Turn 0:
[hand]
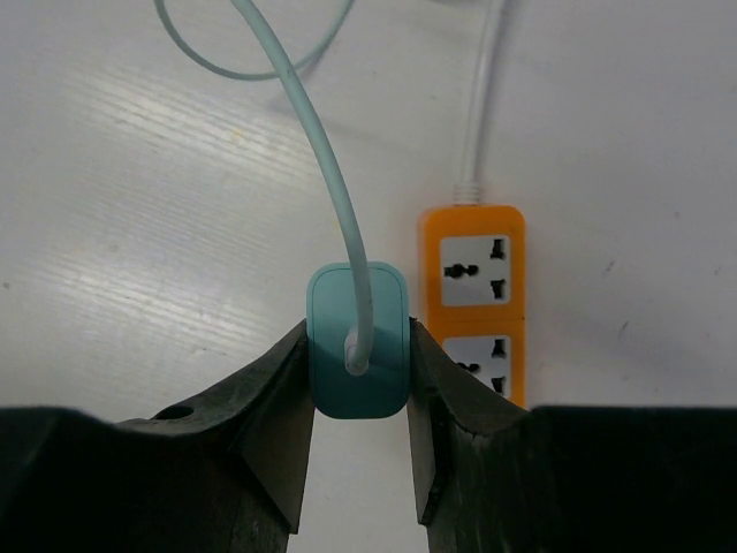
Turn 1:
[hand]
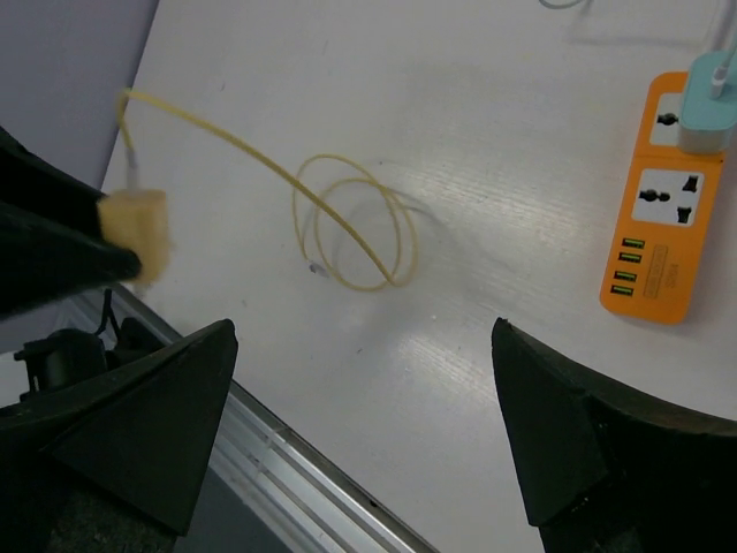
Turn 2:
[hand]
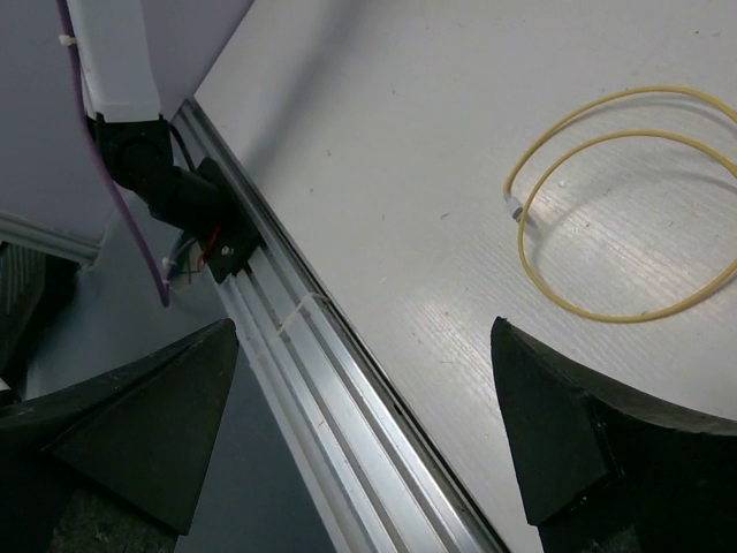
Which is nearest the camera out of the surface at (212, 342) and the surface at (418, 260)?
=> the surface at (212, 342)
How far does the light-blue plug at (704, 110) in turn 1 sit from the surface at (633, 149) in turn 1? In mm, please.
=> roughly 82 mm
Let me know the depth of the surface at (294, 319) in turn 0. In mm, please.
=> roughly 251 mm
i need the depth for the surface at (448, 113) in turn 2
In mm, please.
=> roughly 359 mm
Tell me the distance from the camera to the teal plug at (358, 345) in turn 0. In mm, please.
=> roughly 120 mm
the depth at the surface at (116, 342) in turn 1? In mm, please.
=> roughly 625 mm
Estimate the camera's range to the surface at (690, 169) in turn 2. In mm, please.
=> roughly 238 mm
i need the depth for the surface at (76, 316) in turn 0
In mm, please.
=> roughly 248 mm
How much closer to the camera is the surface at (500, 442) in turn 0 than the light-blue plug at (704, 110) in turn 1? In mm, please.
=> 197 mm
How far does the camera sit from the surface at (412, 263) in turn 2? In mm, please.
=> roughly 335 mm
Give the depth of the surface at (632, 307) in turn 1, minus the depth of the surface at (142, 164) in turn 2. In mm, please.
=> -140 mm
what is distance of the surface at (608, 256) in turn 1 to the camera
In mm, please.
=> roughly 296 mm
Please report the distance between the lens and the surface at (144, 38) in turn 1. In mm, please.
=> roughly 687 mm
